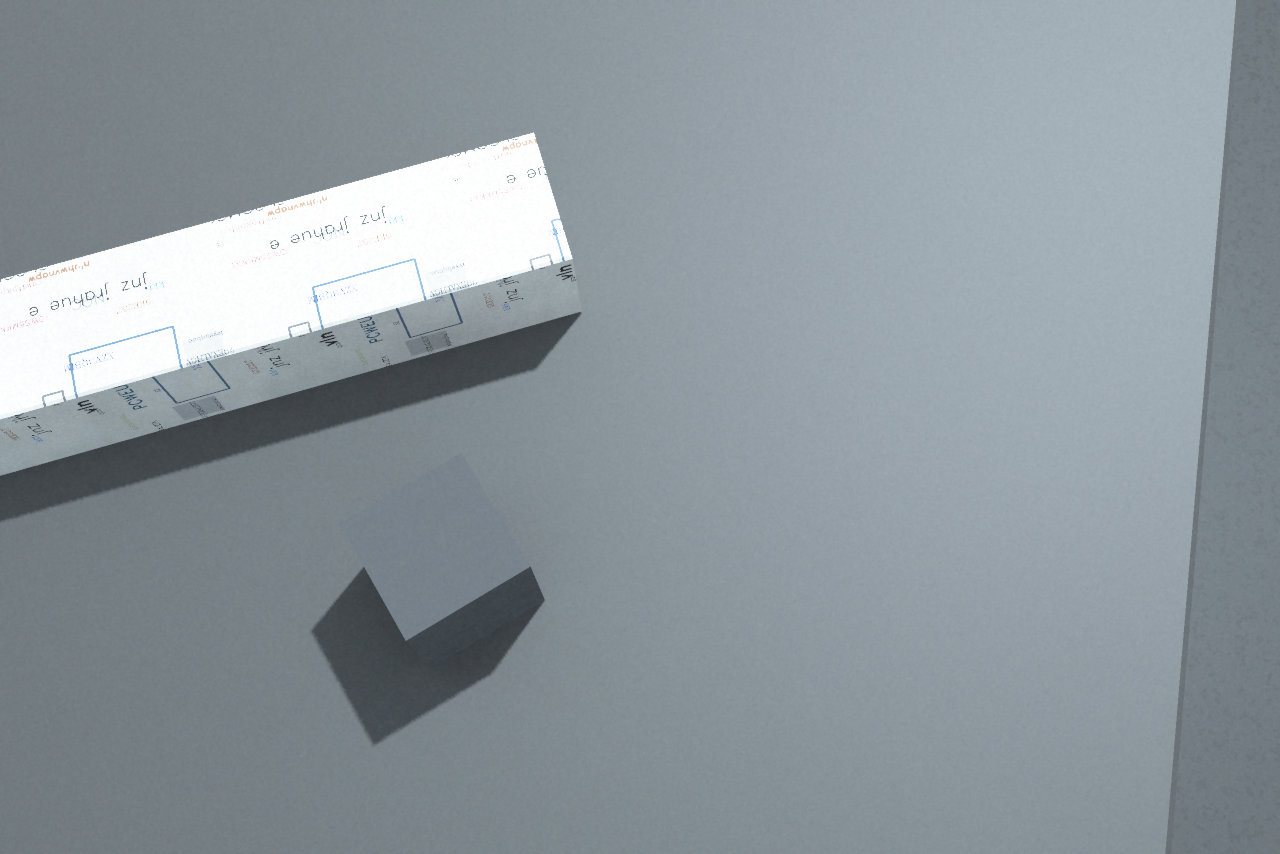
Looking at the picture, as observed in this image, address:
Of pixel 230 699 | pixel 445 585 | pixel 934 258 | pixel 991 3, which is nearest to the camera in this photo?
pixel 445 585

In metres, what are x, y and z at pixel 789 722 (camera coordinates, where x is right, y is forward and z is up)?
(0.040, 0.411, -0.080)

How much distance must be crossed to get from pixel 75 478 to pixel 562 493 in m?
0.142

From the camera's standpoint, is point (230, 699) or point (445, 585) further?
point (230, 699)

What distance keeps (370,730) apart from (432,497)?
69 mm

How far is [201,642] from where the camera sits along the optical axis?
42.5 centimetres

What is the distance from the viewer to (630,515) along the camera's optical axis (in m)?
0.433

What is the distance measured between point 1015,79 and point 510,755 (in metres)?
0.257

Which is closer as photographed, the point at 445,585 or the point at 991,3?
the point at 445,585

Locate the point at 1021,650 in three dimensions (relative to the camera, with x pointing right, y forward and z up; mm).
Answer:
(104, 415, -61)

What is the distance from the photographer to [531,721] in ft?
1.358

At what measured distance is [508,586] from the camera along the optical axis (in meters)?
0.395

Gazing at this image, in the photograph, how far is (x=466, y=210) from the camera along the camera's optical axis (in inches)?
16.82

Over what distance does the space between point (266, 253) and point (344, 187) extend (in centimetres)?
2.9

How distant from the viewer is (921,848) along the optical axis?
39.8cm

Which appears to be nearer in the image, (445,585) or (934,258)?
(445,585)

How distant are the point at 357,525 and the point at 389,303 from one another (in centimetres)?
6.3

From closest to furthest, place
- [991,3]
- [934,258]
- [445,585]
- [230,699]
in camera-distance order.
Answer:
[445,585]
[230,699]
[934,258]
[991,3]

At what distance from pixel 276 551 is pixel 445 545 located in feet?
0.218

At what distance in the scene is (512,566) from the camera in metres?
0.391

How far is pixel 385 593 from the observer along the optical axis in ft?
1.280

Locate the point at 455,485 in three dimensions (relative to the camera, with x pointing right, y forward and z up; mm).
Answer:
(-48, 399, -15)

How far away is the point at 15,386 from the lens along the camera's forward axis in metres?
0.415
